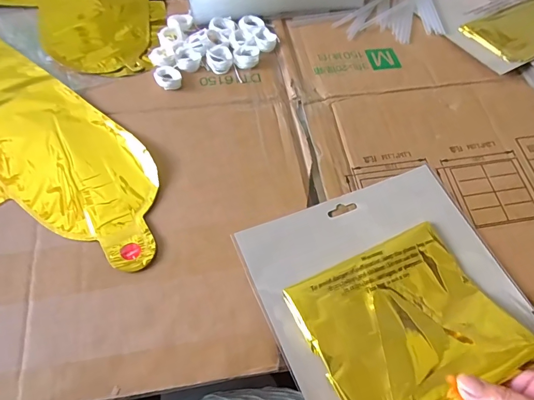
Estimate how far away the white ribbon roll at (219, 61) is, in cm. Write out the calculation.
Edges: (219, 44), (219, 74)
Actual span ≈ 3.2 cm
Span in the image = 74 − 44 = 30 px
Focal length ≈ 390 px
Distance from the camera = focal length × actual span ÷ span in the image = 390 × 3.2 ÷ 30 = 41.6 cm
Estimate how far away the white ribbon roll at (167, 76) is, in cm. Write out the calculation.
Edges: (153, 77), (182, 77)
Actual span ≈ 2.9 cm
Span in the image = 182 − 153 = 29 px
Distance from the camera = focal length × actual span ÷ span in the image = 390 × 2.9 ÷ 29 = 39.0 cm
